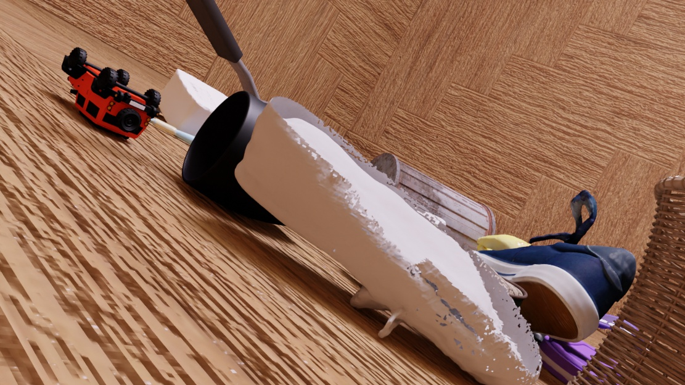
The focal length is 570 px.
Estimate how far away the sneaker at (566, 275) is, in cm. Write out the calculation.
Edges: (501, 235), (575, 342)
Actual span across the line of sight ≈ 14.9 cm
Span in the image = √((575 − 501)² + (342 − 235)²) = 130 px
Depth = focal length × actual span ÷ span in the image = 570 × 14.9 ÷ 130 = 65.3 cm
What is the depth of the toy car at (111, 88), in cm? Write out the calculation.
Edges: (62, 64), (158, 112)
Actual span across the line of sight ≈ 9.3 cm
Span in the image = √((158 − 62)² + (112 − 64)²) = 107 px
Depth = focal length × actual span ÷ span in the image = 570 × 9.3 ÷ 107 = 49.5 cm
